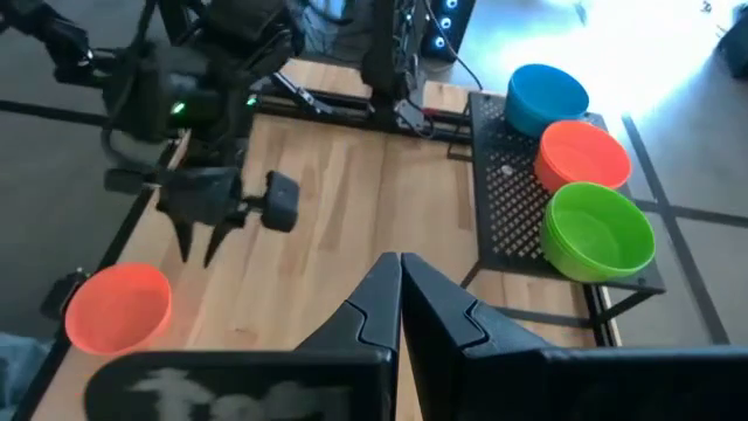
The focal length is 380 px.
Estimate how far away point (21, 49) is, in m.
2.030
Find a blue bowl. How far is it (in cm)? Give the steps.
Position in the image: (546, 97)
Edges: (509, 90), (582, 115)
Size in pixels = √((582 − 509)² + (115 − 90)²) = 77 px
Actual size ≈ 11.1 cm
Distance from the camera = focal length × actual size ÷ size in pixels = 380 × 11.1 ÷ 77 = 54.8 cm
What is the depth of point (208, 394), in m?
0.035
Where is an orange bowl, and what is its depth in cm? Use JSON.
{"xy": [118, 313], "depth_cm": 50.6}
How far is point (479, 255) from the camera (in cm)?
46.0
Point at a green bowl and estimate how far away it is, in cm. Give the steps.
Position in the image: (598, 235)
Edges: (541, 232), (652, 232)
Size in pixels = 652 − 541 = 111 px
Actual size ≈ 12.5 cm
Distance from the camera = focal length × actual size ÷ size in pixels = 380 × 12.5 ÷ 111 = 42.8 cm
